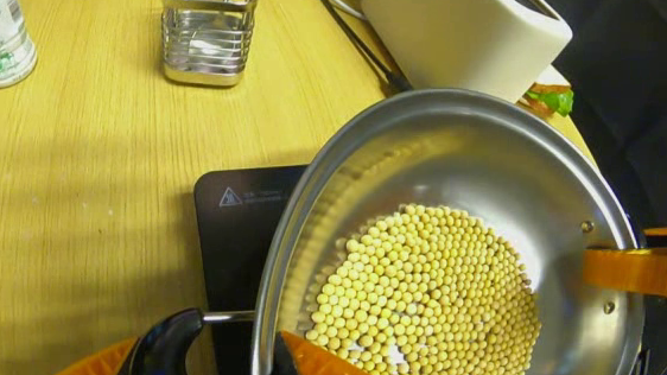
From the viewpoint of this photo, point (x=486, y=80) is 322mm away.
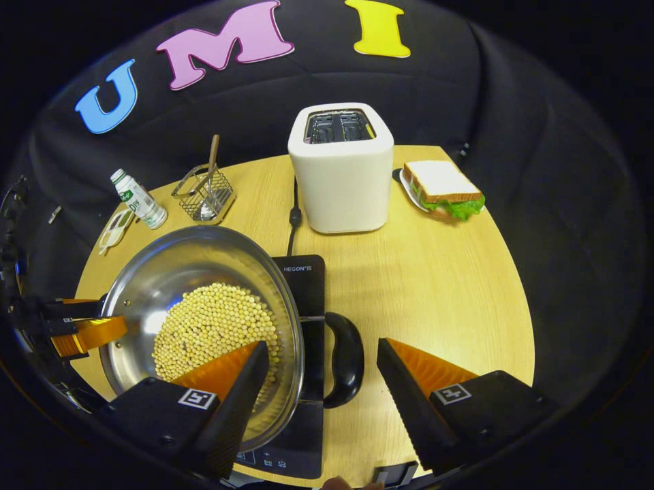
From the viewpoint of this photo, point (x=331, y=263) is 309mm away.
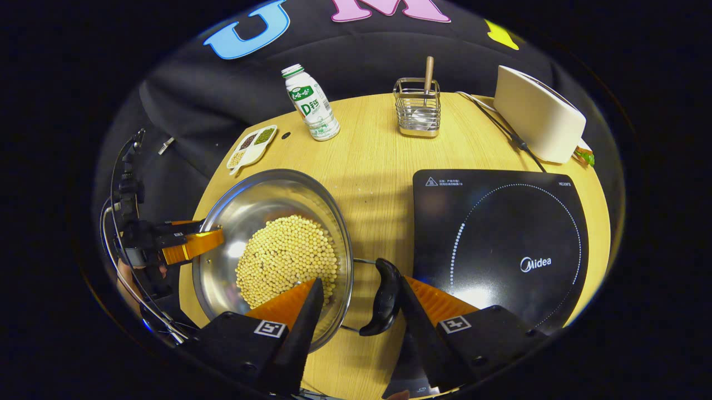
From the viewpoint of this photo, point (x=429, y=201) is 182mm away.
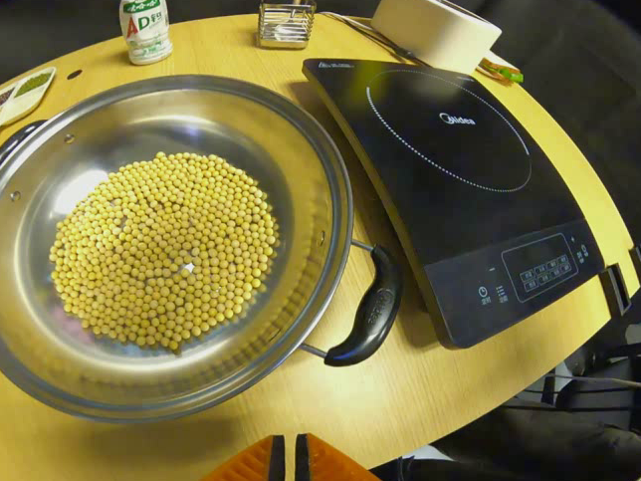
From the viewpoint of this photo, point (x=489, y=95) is 357mm away.
